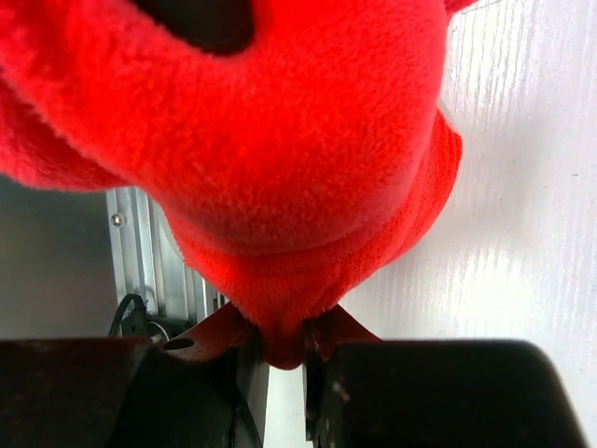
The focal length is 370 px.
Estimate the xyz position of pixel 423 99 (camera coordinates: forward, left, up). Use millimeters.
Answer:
(68, -23, 24)

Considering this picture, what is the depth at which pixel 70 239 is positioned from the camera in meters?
0.326

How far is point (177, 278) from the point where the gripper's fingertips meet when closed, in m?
0.173

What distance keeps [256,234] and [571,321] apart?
0.215 m

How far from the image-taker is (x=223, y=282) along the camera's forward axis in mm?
86

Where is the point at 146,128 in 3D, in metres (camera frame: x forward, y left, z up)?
(0.060, 0.025, 0.016)

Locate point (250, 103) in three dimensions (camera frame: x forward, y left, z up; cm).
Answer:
(6.3, 0.8, 2.1)

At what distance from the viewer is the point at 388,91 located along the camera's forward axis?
0.066m

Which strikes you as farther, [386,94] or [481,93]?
[481,93]

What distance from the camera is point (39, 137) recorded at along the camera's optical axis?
6.5cm

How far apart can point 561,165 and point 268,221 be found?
191mm

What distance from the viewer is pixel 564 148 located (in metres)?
0.192

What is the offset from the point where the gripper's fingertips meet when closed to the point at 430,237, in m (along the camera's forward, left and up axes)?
(0.073, -0.084, 0.013)

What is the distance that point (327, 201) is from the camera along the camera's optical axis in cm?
7.1

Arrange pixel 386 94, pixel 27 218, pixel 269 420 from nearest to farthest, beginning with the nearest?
pixel 386 94 < pixel 269 420 < pixel 27 218

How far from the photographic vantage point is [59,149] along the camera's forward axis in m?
0.067

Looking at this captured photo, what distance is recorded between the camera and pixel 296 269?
0.278 feet

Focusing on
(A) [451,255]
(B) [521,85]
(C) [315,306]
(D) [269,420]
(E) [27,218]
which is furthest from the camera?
(E) [27,218]

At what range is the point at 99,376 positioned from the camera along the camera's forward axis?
0.113ft

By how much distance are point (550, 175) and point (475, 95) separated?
0.193 ft

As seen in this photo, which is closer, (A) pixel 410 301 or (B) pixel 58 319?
(A) pixel 410 301

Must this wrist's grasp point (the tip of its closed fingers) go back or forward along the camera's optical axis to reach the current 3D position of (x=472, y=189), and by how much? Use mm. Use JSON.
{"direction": "forward", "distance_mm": 61}

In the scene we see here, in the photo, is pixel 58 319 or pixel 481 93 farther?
pixel 58 319

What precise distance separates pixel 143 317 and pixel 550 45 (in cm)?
33.9

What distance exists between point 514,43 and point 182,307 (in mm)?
283

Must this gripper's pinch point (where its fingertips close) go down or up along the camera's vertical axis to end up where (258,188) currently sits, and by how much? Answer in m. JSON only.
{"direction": "up", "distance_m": 0.026}

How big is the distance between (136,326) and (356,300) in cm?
19.8
